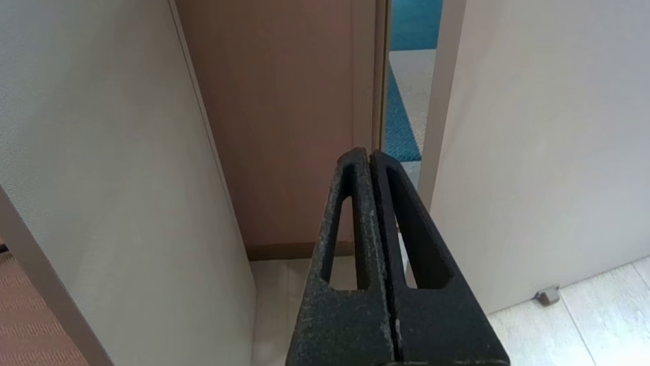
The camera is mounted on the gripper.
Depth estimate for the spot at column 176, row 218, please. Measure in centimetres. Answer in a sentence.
The camera is separated from the spot at column 176, row 218 by 51.1 cm.
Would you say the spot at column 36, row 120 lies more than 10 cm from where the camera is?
yes
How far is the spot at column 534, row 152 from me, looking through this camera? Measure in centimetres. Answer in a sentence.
The z-distance from the camera to the spot at column 534, row 152 is 55.4 cm.
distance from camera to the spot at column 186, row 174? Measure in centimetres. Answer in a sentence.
The camera sees the spot at column 186, row 174 at a depth of 56.4 cm.
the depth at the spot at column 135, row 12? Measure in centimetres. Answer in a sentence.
The spot at column 135, row 12 has a depth from the camera of 44.3 cm.
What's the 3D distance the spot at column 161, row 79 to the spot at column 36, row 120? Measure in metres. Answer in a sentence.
Measured in 3D, the distance from the spot at column 161, row 79 to the spot at column 36, row 120 is 0.241 m.
